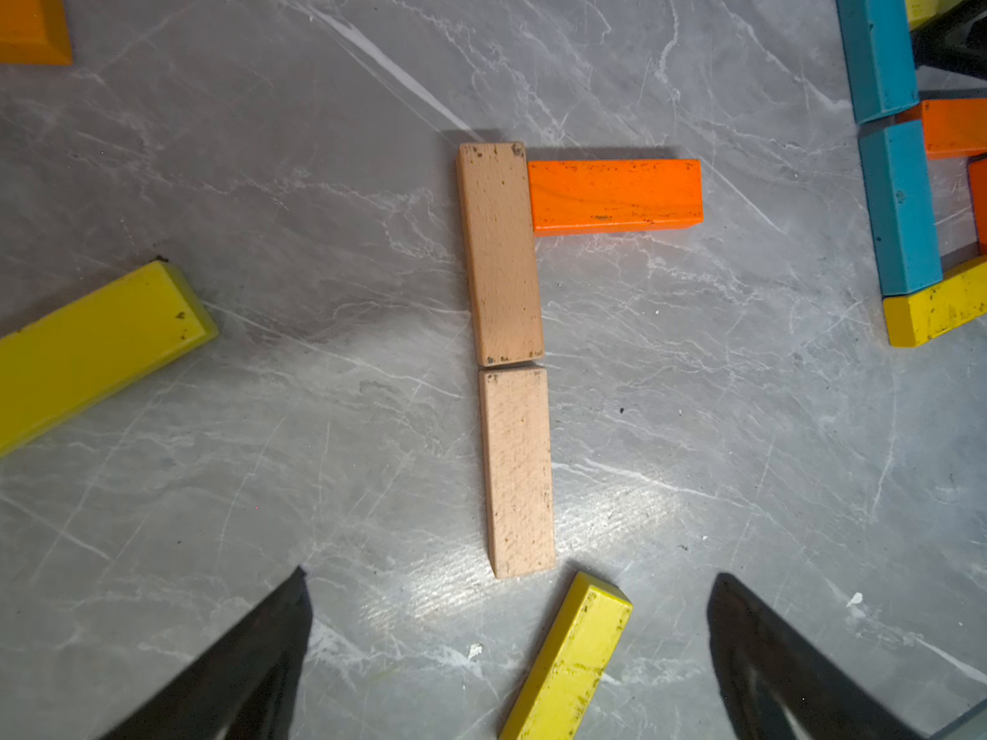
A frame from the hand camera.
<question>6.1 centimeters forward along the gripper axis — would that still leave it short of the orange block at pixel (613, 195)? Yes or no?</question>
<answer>Yes.</answer>
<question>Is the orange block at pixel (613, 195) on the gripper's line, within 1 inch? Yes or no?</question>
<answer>No.</answer>
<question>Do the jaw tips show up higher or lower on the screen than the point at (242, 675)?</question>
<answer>Higher.</answer>
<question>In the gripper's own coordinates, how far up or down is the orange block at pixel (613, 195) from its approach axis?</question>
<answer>Up: 6.7 centimeters.</answer>
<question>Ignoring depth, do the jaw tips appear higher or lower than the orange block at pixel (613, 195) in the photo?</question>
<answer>Lower.</answer>
